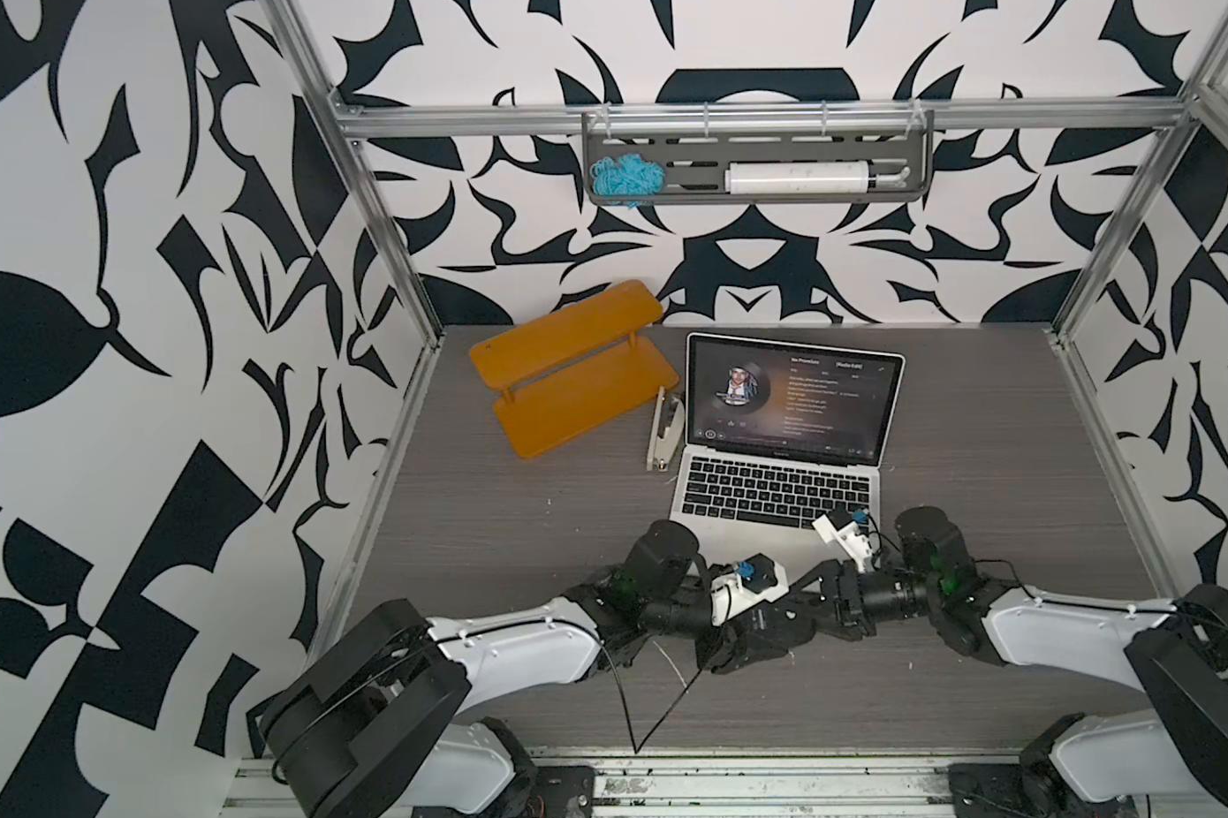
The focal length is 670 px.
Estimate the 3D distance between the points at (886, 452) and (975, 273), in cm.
39.9
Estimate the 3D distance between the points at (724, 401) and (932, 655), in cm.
43.8
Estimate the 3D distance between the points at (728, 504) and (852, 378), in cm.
25.7
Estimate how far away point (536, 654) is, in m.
0.543
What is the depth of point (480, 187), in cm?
103.4
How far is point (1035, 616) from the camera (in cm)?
60.5
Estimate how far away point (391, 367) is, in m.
1.116
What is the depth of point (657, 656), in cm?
85.6
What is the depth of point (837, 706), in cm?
81.9
